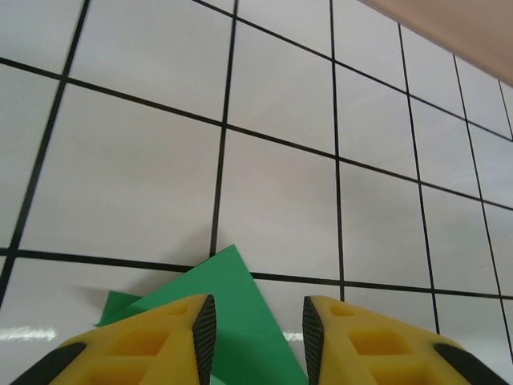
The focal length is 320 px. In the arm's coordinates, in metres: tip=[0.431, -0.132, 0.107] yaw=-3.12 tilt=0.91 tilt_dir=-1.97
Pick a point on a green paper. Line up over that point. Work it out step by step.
Green paper: pixel (253, 353)
Where the gripper would land: (177, 308)
Gap right in the picture ≈ 0.048 m
Gap up in the picture ≈ -0.025 m
Picture right, in the arm's axes = (cos(yaw), sin(yaw)) = (cos(-3.12), sin(-3.12)) = (-1.000, -0.022)
Picture up, in the arm's axes = (-sin(yaw), cos(yaw)) = (0.022, -1.000)
Move = gap right × picture right + gap up × picture up = 0.048 × (-1.000, -0.022) + (-0.025) × (0.022, -1.000) = (-0.049, 0.024) m
Target = tip + move = (0.431, -0.132) + (-0.049, 0.024) = (0.382, -0.108) m
Distance to move = √((-0.049)² + 0.024²) = 0.055 m
Lined up to begin with (within 0.02 m)? 0.055 ≥ 0.02, so no
